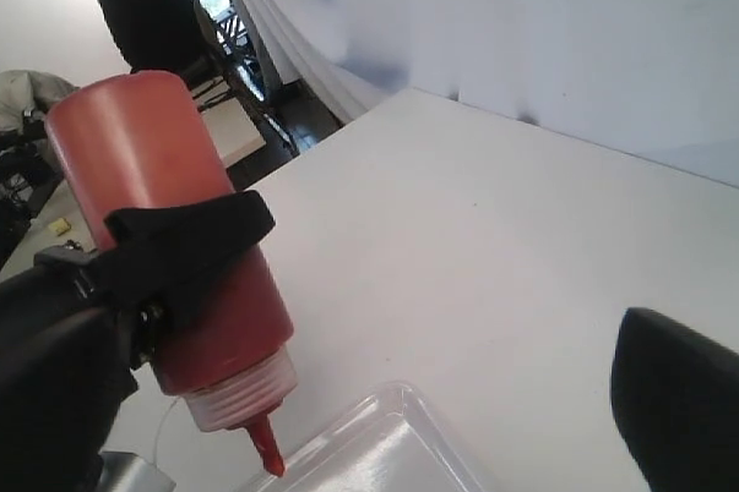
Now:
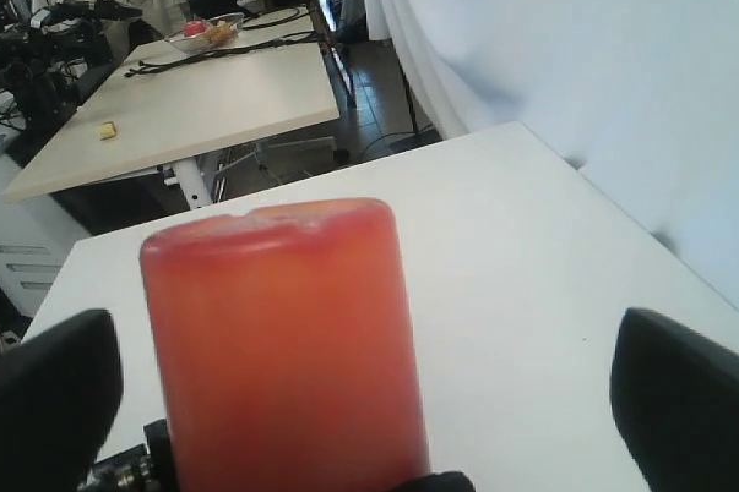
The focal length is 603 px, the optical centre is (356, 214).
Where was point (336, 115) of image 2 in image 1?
[261, 144]
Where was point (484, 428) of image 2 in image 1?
[407, 291]
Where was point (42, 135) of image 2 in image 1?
[3, 254]
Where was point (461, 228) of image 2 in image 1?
[372, 174]
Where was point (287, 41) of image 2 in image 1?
[209, 104]
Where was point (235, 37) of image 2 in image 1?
hidden
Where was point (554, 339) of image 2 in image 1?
[452, 215]
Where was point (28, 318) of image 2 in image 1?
hidden
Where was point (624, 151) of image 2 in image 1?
[473, 61]
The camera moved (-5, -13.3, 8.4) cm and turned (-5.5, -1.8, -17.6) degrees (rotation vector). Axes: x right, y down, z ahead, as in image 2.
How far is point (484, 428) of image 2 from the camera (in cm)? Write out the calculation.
Same point in image 1: (407, 291)
Lens distortion: small
With the camera's turn undone = (407, 291) rotated by (5.5, 1.8, 17.6) degrees = (409, 248)
Parallax in y = 248 − 428 = -180 px
Pixels from centre = 248 − 214 = 34 px
Depth = (focal length × move down − pixels from centre × move ahead) / parallax = (603 × (-13.3) − 34 × 8.4) / (-180) = (-8019.9 − 285.6) / (-180) = -8305.5 / (-180) = 46.1 cm
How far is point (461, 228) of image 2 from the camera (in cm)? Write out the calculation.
Same point in image 1: (372, 174)
Lens distortion: small
With the camera's turn undone = (372, 174) rotated by (5.5, 1.8, 17.6) degrees = (411, 126)
Parallax in y = 126 − 228 = -102 px
Pixels from centre = 126 − 214 = -88 px
Depth = (focal length × move down − pixels from centre × move ahead) / parallax = (603 × (-13.3) − (-88) × 8.4) / (-102) = (-8019.9 − (-739.2)) / (-102) = -7280.7 / (-102) = 71.4 cm
